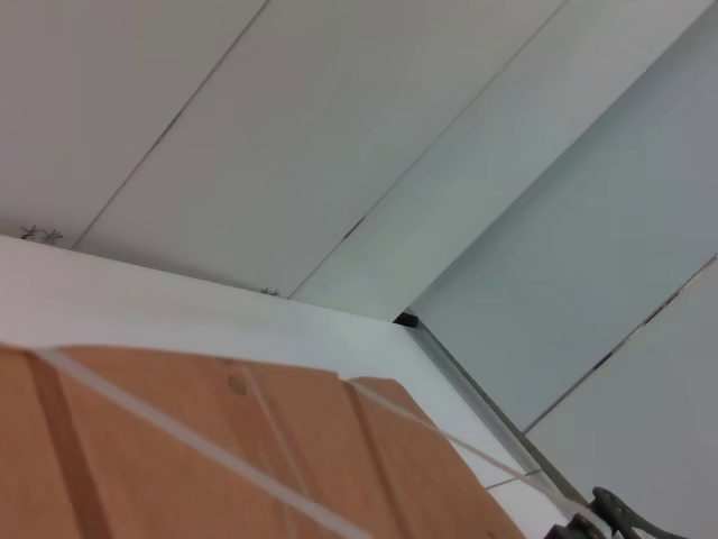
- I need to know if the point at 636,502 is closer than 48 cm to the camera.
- no
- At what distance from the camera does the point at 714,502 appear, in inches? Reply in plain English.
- Relative to the camera, the point at 714,502 sits at a depth of 33.8 in.
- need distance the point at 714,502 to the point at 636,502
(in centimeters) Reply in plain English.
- Straight-line distance, the point at 714,502 to the point at 636,502: 9.2 cm.
